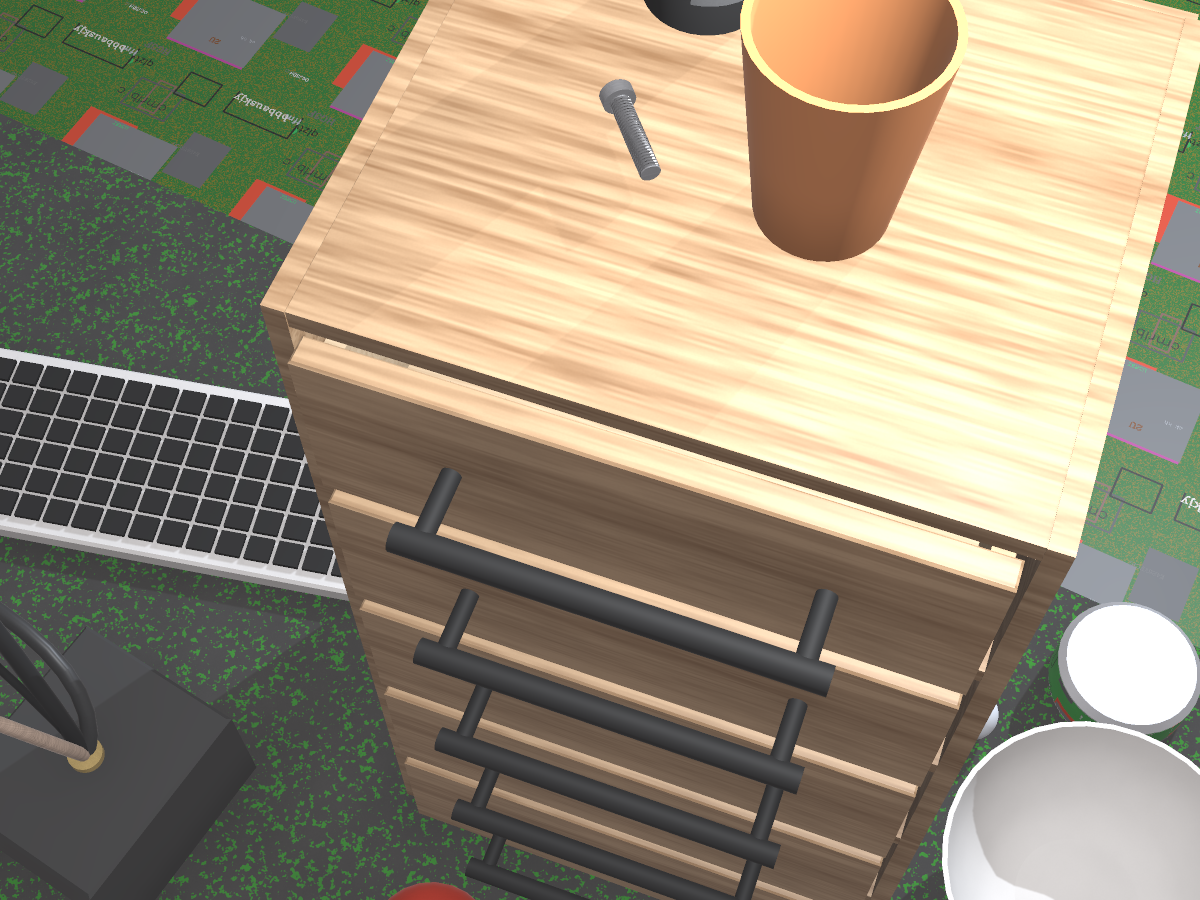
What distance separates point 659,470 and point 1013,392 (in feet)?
0.389

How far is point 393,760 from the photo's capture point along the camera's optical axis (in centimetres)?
103.4

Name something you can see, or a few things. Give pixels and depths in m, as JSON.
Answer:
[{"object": "can", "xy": [1125, 670], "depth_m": 1.025}, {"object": "bolt", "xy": [630, 126], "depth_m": 0.606}]

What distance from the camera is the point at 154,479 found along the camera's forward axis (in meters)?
1.109

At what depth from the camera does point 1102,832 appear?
1006 mm

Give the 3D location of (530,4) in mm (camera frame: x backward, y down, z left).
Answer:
(-648, -167, 26)

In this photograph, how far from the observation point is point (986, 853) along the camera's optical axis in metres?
0.991

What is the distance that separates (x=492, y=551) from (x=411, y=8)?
1.815 meters

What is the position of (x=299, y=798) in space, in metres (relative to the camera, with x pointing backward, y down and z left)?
(-1.022, 0.207, 0.178)

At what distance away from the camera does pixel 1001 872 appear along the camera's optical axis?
994mm

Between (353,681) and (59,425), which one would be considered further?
(59,425)

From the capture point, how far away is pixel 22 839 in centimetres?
92.4

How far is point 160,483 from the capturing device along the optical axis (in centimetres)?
110.8

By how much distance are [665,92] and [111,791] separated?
529mm

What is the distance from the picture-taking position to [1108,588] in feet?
6.280

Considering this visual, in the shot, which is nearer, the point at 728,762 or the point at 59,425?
the point at 728,762

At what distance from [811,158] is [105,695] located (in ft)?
1.953

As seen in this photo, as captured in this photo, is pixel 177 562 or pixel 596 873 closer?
pixel 596 873
